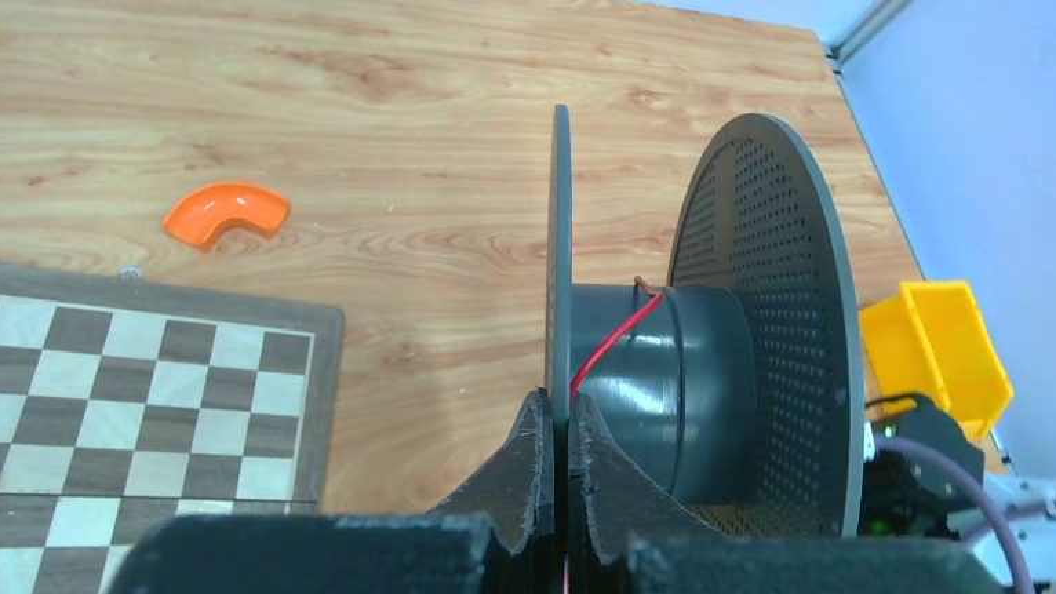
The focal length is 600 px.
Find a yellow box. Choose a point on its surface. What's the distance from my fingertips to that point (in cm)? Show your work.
Where the fingertips would meet: pixel (562, 406), depth ≈ 14.9 cm
Yellow box: pixel (936, 310), depth ≈ 70.7 cm
Forward = object depth − fingertip depth = 70.7 − 14.9 = 55.8 cm
Right of the fingertips ≈ 44.2 cm
Down from the fingertips ≈ -4.8 cm
Total distance = √(forward² + right² + down²) = √(55.8² + 44.2² + (-4.8)²) = 71.3 cm
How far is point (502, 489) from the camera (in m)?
0.086
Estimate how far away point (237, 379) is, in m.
0.407
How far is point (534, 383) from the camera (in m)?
0.520
